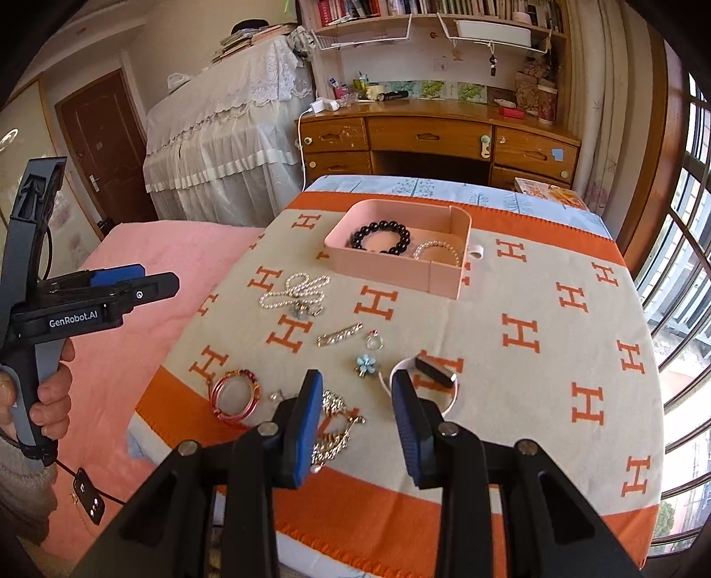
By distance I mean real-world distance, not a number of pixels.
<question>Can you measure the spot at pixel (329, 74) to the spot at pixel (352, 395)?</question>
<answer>1516 millimeters</answer>
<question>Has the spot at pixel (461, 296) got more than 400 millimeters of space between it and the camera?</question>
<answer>no</answer>
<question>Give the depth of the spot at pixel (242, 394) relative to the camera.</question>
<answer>268 millimeters</answer>
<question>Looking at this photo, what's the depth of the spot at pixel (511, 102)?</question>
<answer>908 millimeters</answer>
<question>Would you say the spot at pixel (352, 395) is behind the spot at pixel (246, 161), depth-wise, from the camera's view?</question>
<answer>no</answer>
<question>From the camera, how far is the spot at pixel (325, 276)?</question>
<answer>360 millimeters</answer>
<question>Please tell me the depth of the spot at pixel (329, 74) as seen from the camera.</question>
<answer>1030 millimeters</answer>
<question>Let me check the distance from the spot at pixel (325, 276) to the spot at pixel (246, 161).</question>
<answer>1142 millimeters</answer>
